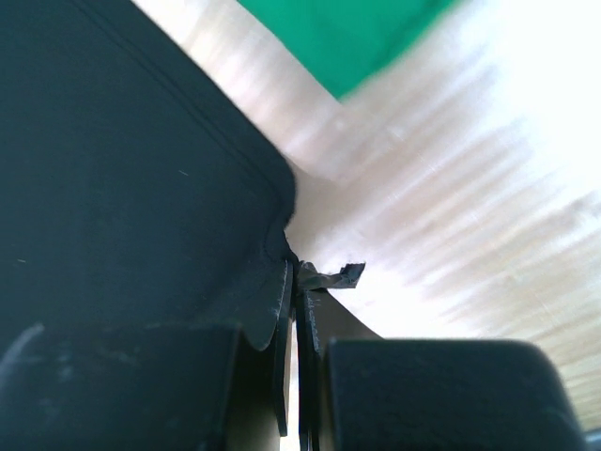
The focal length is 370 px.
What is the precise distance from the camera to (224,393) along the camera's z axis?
32 millimetres

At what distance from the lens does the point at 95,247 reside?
256mm

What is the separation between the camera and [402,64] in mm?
154

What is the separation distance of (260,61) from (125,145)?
10.4 cm

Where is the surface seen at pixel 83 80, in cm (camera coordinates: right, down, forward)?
(-12.6, -8.3, 21.0)

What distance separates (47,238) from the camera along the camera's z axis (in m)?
0.258

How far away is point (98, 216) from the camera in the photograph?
24.5 centimetres

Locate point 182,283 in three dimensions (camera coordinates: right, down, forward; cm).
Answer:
(-8.1, 4.0, 25.1)

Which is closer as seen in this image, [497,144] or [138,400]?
[138,400]

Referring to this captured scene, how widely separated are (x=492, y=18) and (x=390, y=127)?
0.180ft

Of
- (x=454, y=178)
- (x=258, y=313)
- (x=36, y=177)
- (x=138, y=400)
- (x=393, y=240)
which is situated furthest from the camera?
(x=36, y=177)

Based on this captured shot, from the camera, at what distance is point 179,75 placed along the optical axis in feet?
0.630

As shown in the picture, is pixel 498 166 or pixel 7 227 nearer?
pixel 498 166

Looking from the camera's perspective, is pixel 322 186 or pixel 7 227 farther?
pixel 7 227

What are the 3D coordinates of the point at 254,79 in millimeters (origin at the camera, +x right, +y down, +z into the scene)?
(-23, -70, 177)

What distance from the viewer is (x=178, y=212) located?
23.1 cm

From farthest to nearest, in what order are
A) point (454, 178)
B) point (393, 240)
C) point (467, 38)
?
1. point (393, 240)
2. point (454, 178)
3. point (467, 38)

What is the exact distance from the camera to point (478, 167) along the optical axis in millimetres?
161

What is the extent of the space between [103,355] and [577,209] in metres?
0.184

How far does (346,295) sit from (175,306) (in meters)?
0.125

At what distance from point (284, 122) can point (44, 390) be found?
16.3cm

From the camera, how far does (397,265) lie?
19.3 cm

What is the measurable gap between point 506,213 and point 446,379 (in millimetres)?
155
